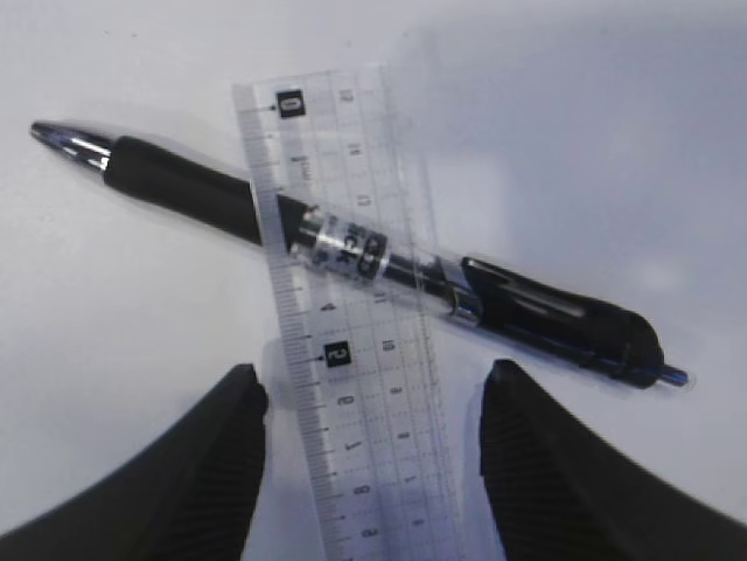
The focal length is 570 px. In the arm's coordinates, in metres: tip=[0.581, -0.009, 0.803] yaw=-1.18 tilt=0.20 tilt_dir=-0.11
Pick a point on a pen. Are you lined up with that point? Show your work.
Pen: at (598, 336)
Going straight down, the gripper lands at: (367, 364)
Offset right in the image ≈ 0.050 m
Offset up in the image ≈ 0.006 m
Image right, in the arm's axes = (cos(yaw), sin(yaw)) = (cos(-1.18), sin(-1.18)) = (0.381, -0.925)
Image up, in the arm's axes = (-sin(yaw), cos(yaw)) = (0.925, 0.381)
Move = offset right × image right + offset up × image up = 0.050 × (0.381, -0.925) + 0.006 × (0.925, 0.381) = (0.025, -0.044) m
Goal = tip + move = (0.581, -0.009) + (0.025, -0.044) = (0.606, -0.053) m
Length of the move = √(0.025² + (-0.044)²) = 0.051 m
Lined up (within 0.02 m)? 0.051 ≥ 0.02, so no
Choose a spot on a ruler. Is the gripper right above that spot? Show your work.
Ruler: at (318, 131)
Going straight down, the gripper lands at: (367, 364)
Offset right in the image ≈ -0.010 m
Offset up in the image ≈ 0.050 m
Image right, in the arm's axes = (cos(yaw), sin(yaw)) = (cos(-1.18), sin(-1.18)) = (0.381, -0.925)
Image up, in the arm's axes = (-sin(yaw), cos(yaw)) = (0.925, 0.381)
Move = offset right × image right + offset up × image up = -0.010 × (0.381, -0.925) + 0.050 × (0.925, 0.381) = (0.042, 0.028) m
Goal = tip + move = (0.581, -0.009) + (0.042, 0.028) = (0.623, 0.019) m
Length of the move = √(0.042² + 0.028²) = 0.050 m
Lined up (within 0.02 m)? 0.050 ≥ 0.02, so no
